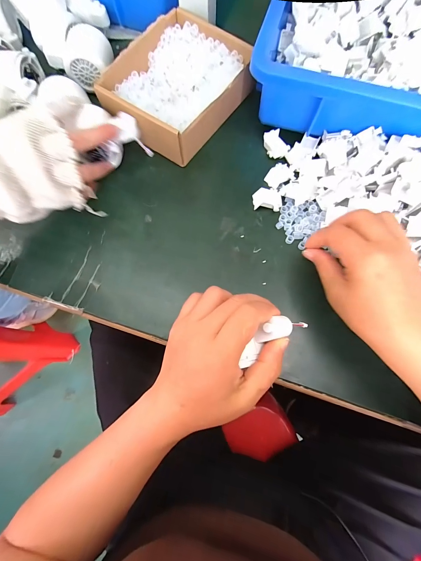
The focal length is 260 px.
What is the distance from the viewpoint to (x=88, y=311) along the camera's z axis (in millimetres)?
281

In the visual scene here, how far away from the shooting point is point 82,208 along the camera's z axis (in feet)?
0.988

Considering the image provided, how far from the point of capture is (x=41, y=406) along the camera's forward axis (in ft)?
3.323

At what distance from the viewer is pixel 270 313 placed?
0.679ft

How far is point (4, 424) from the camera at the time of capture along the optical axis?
947mm

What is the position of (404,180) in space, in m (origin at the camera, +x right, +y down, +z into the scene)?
(0.201, -0.104, 0.270)

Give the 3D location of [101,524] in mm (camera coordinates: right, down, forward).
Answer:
(-101, 225, 239)

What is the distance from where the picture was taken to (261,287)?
0.292m

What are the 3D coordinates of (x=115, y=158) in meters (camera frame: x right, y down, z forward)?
(-0.119, -0.153, 0.327)

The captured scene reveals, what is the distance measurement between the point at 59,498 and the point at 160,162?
380 millimetres

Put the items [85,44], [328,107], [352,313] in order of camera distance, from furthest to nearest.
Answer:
[85,44]
[328,107]
[352,313]

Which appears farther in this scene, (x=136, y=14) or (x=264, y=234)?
(x=136, y=14)

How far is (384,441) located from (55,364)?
3.574 feet

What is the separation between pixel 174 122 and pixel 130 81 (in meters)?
0.087

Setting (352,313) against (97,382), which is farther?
(97,382)

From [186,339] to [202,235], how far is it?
0.143 meters

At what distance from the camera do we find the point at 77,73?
34.7 centimetres

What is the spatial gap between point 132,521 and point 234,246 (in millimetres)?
366

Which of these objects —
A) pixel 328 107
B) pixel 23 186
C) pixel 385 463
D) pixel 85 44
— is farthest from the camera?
pixel 385 463

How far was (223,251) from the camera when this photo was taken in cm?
30.4

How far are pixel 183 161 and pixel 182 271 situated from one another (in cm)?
14.5

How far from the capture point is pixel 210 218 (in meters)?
0.315

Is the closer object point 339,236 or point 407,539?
point 339,236
